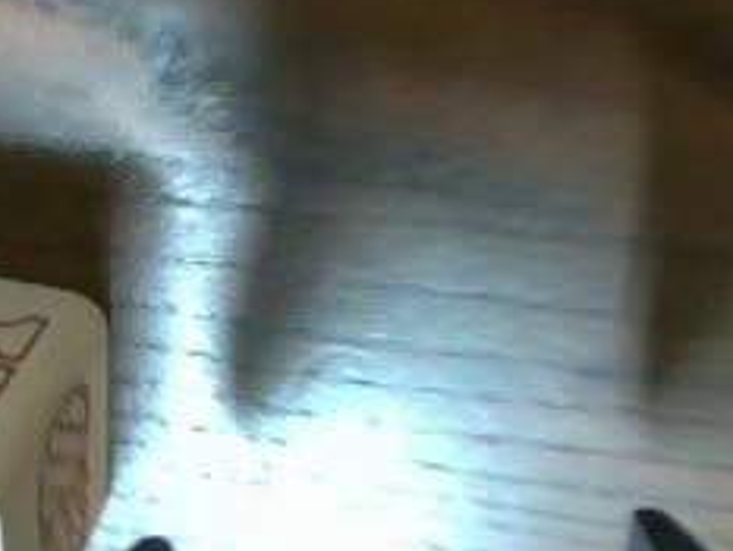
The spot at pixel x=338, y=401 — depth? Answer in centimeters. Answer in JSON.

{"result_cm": 10.9}

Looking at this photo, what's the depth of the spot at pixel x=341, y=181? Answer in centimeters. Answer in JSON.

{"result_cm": 9.8}

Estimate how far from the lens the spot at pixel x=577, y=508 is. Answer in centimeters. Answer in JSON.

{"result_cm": 11.3}

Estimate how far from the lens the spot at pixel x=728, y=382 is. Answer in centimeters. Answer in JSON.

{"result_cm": 10.5}

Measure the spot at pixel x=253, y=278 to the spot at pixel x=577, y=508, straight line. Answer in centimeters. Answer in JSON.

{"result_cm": 4.4}

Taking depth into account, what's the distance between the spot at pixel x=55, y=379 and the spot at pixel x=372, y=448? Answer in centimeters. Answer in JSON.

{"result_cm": 3.5}

